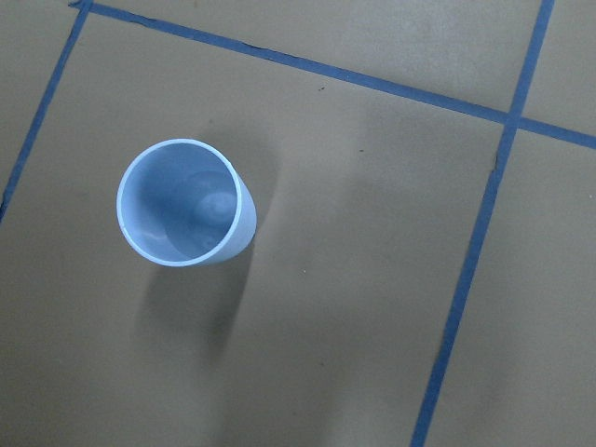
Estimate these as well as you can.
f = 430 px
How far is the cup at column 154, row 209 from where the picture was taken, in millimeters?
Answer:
about 296 millimeters
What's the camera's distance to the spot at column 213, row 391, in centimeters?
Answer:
about 34.4 centimeters
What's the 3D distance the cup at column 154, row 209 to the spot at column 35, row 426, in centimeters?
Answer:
about 22.1 centimeters
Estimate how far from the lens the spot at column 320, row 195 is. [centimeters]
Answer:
about 35.6 centimeters
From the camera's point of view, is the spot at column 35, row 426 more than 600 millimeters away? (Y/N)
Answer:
N
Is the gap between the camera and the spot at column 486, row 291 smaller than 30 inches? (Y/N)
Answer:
Y
